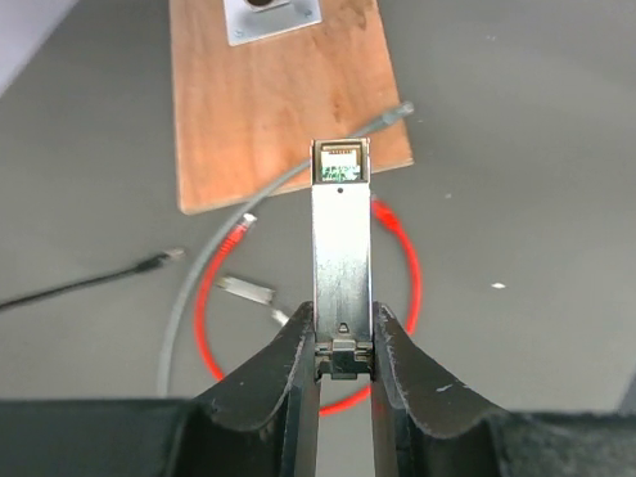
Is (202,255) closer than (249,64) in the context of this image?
Yes

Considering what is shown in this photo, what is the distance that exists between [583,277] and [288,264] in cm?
25.0

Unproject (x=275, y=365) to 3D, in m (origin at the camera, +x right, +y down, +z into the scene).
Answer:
(-0.008, 0.024, 0.096)

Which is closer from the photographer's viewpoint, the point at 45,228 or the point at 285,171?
the point at 285,171

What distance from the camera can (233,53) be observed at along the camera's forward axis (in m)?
0.527

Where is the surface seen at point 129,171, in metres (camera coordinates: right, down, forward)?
(-0.192, -0.068, 0.522)

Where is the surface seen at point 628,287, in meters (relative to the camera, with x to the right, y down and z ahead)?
(0.249, 0.039, 0.386)

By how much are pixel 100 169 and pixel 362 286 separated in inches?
18.90

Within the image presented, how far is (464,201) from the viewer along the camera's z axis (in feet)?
1.432

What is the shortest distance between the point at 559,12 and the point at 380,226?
274 mm

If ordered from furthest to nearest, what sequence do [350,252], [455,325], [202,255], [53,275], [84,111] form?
[84,111]
[53,275]
[202,255]
[455,325]
[350,252]

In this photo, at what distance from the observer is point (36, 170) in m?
0.549

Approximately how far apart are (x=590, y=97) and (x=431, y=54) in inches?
5.99

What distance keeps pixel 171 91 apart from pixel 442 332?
372mm

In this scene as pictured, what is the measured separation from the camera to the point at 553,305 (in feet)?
1.295

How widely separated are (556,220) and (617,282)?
0.068m

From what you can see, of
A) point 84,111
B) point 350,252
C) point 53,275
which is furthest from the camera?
point 84,111

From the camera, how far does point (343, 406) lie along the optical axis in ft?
1.324

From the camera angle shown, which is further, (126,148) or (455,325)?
(126,148)

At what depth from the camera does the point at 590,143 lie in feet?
1.404

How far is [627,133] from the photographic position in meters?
0.423

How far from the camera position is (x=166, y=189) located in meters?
0.505

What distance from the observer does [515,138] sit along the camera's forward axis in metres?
0.444
